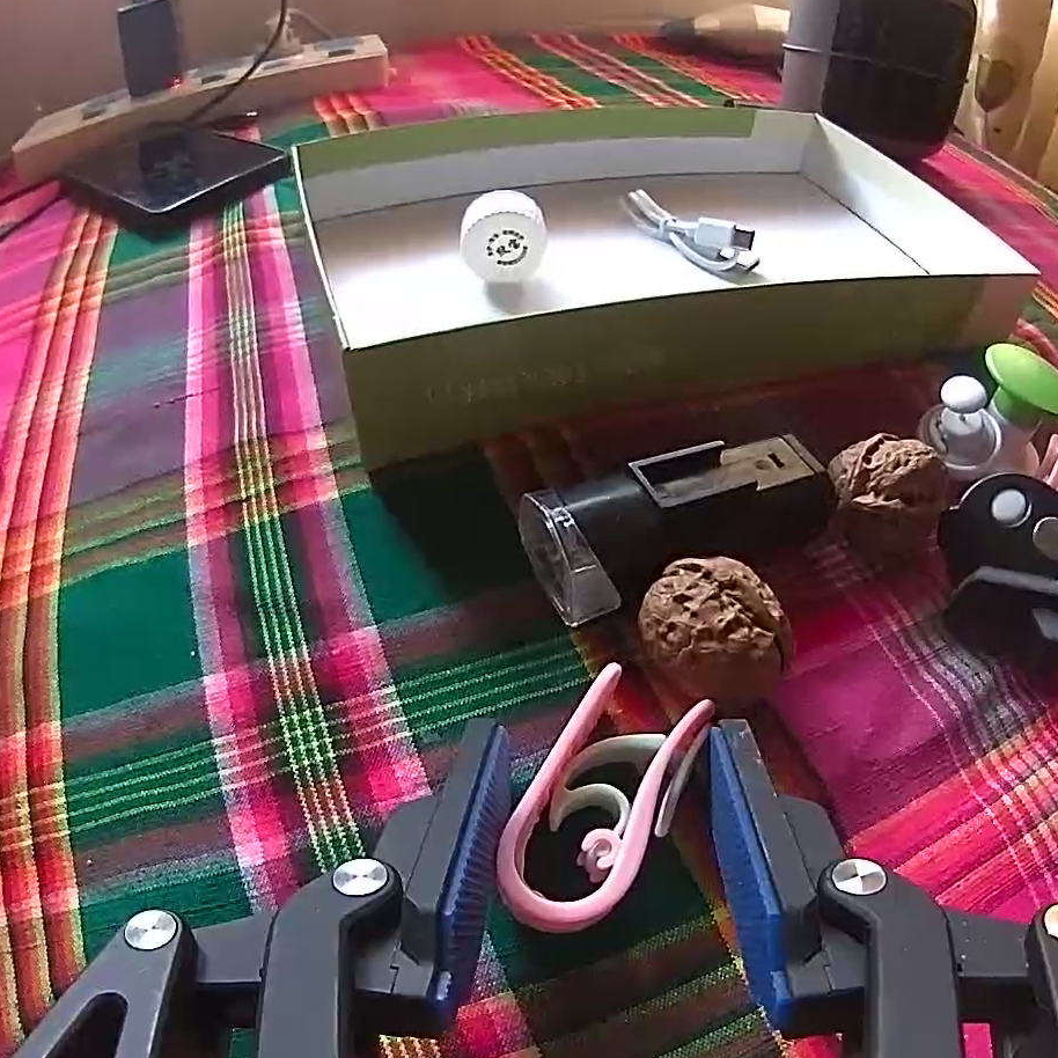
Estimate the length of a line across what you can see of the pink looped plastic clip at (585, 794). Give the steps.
Real span ≈ 2.3 cm
Edge pixels: (539, 767), (653, 835)
Span in the image = √((653 - 539)² + (835 - 767)²) = 133 px
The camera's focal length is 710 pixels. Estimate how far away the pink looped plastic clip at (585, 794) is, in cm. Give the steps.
Depth = focal length × real span / span in the image = 710 × 2.3 / 133 = 12.3 cm
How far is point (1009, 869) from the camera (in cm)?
12.0
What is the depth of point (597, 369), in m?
0.168
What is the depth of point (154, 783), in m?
0.113
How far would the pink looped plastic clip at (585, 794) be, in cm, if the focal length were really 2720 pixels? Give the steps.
Depth = focal length × real span / span in the image = 2720 × 2.3 / 133 = 47.0 cm
